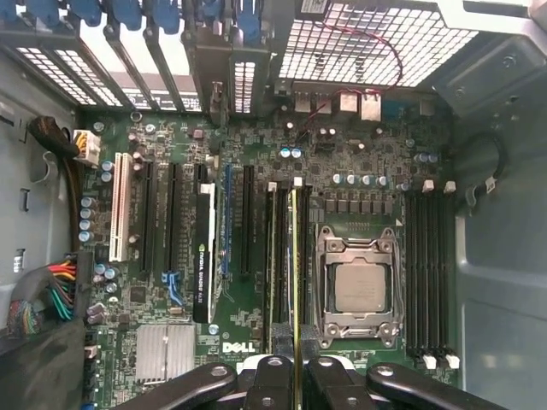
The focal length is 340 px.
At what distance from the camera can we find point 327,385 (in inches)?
3.86

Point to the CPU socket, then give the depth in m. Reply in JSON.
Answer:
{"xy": [358, 285], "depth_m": 0.284}

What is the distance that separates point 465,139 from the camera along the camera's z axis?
29.1cm

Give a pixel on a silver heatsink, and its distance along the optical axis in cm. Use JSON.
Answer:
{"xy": [167, 349], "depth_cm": 26.2}

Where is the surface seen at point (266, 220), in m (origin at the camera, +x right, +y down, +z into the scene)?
(-0.005, 0.009, 0.286)

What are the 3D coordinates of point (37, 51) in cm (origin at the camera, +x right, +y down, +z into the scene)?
(-13.3, -9.0, 19.0)

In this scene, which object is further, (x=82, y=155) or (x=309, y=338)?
(x=82, y=155)

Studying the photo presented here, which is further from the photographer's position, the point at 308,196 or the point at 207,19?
the point at 308,196

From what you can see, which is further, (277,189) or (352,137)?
(352,137)

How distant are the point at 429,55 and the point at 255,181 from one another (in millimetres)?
156

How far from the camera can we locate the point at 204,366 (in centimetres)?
10.7

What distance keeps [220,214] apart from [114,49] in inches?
4.69

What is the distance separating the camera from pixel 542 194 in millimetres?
222

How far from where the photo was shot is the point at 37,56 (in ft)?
0.64

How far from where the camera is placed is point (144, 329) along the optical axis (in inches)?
10.30

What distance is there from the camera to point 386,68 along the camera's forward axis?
240 millimetres

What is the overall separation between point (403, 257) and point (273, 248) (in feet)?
0.38

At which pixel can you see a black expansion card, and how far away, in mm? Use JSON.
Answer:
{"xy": [205, 256], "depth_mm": 212}

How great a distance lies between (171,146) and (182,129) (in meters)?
0.02

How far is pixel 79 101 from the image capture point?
0.26m
